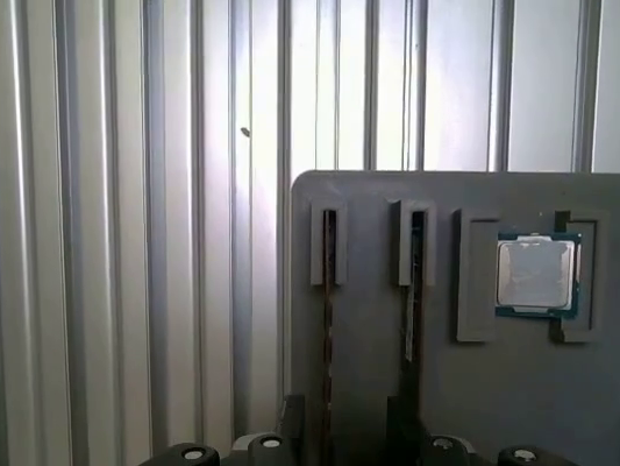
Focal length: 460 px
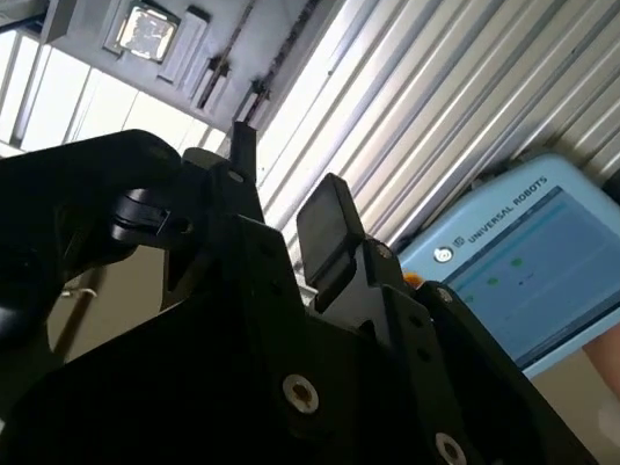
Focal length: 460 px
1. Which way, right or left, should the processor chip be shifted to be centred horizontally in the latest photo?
right
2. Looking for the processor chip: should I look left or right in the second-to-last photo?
right
